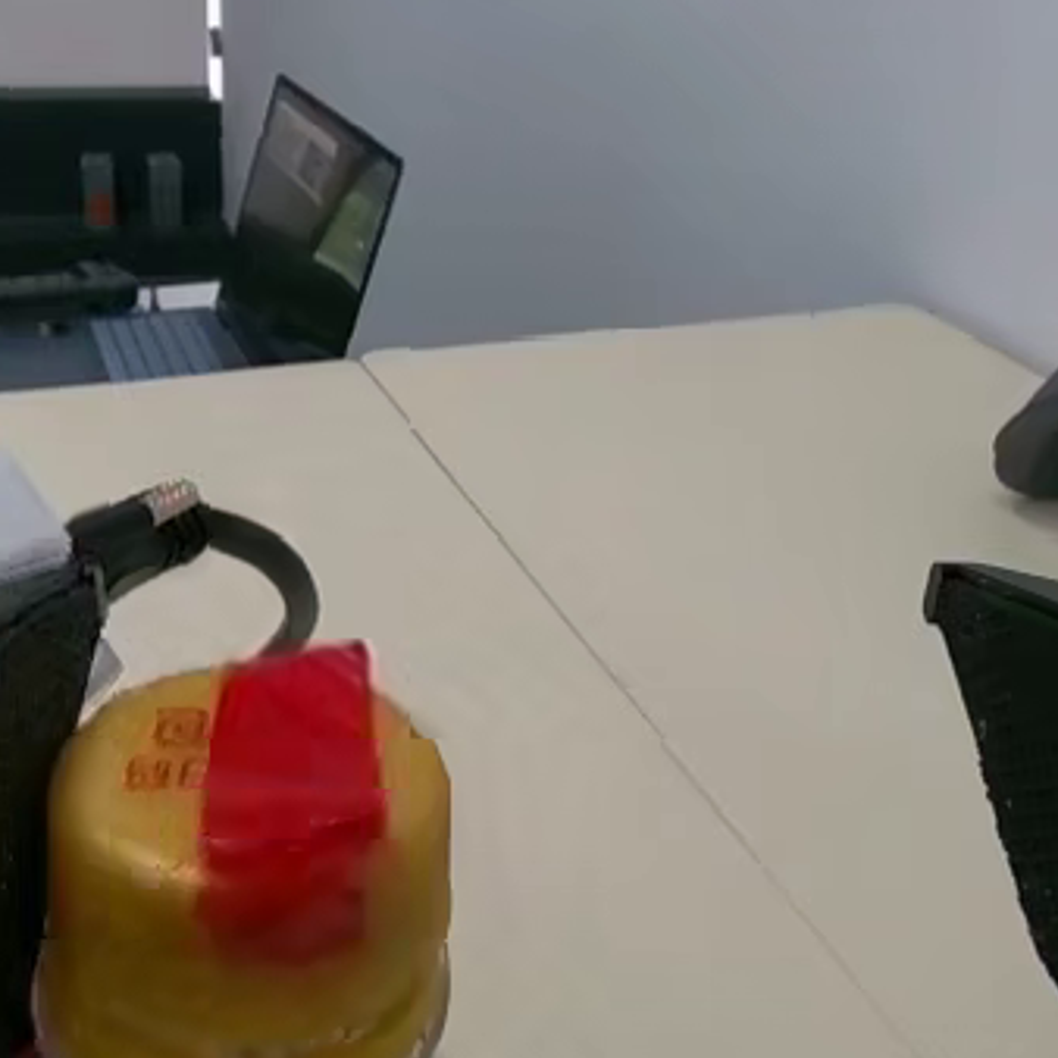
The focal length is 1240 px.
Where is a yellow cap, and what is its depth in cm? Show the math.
Pixel: (233, 981)
Opposite edges: (51, 892), (449, 892)
Span in the image = 449 − 51 = 398 px
True span ≈ 2.6 cm
Depth = focal length × true span ÷ span in the image = 1240 × 2.6 ÷ 398 = 8.1 cm
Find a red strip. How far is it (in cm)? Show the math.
Pixel: (295, 802)
Opposite edges: (289, 962), (299, 656)
Span in the image = √((299 − 289)² + (962 − 656)²) = 306 px
True span ≈ 2.1 cm
Depth = focal length × true span ÷ span in the image = 1240 × 2.1 ÷ 306 = 8.5 cm
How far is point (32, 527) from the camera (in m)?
0.11
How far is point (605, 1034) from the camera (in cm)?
32.5
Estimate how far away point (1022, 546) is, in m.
0.55
